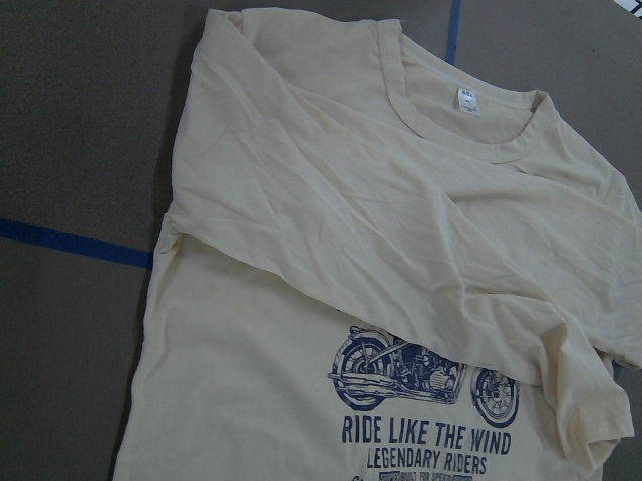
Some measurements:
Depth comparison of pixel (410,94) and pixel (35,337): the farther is pixel (410,94).
